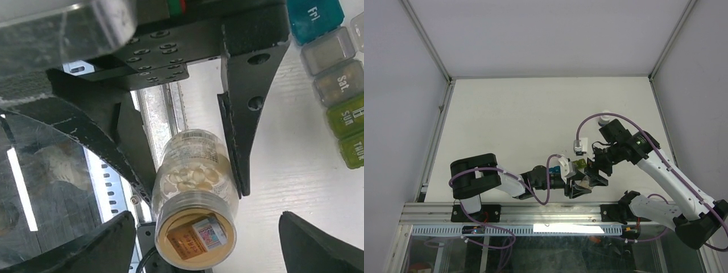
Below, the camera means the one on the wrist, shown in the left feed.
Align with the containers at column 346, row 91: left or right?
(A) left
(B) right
(B) right
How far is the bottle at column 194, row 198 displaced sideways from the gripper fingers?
left 6 millimeters
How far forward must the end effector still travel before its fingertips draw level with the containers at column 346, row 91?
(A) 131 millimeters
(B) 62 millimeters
(A) 131 millimeters
